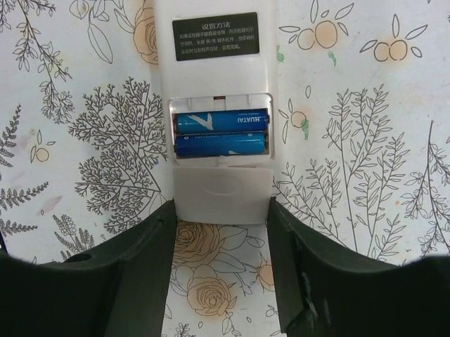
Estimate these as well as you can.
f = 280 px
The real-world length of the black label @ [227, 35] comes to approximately 1.4 inches.
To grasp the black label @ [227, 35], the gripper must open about 0.7 inches.
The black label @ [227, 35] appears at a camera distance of 4.7 inches.
